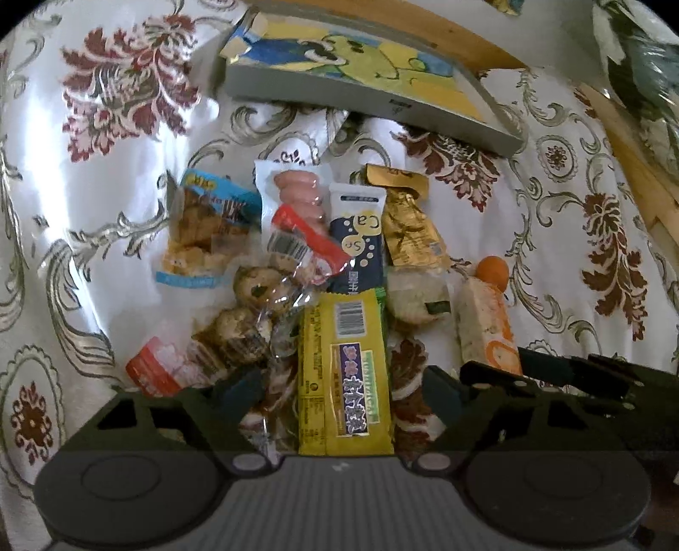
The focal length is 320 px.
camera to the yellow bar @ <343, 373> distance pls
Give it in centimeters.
roughly 17.0 cm
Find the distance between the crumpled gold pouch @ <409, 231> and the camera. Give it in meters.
roughly 0.257 m
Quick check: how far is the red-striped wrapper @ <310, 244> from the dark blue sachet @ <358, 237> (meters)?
roughly 0.036 m
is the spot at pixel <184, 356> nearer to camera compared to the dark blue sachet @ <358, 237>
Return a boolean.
true
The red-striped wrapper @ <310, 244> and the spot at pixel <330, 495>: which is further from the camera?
the red-striped wrapper @ <310, 244>
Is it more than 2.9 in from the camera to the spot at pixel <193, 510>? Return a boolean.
false
